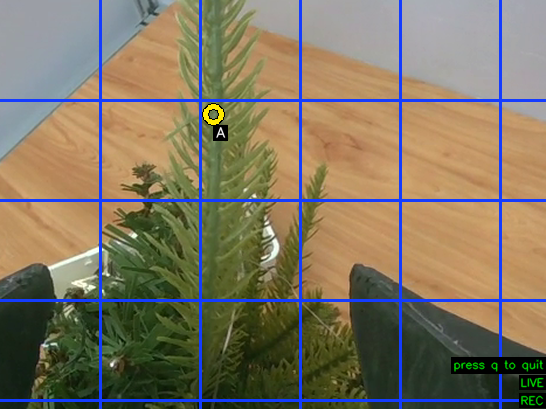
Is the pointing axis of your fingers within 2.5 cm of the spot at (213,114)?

no

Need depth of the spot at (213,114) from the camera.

about 10.7 cm

